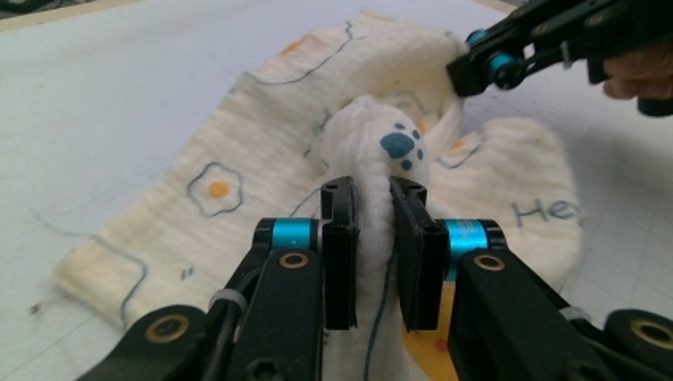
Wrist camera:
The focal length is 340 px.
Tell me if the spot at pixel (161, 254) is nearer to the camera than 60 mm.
No

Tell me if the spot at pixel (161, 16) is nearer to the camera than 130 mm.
No

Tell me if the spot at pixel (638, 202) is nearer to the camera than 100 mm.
No

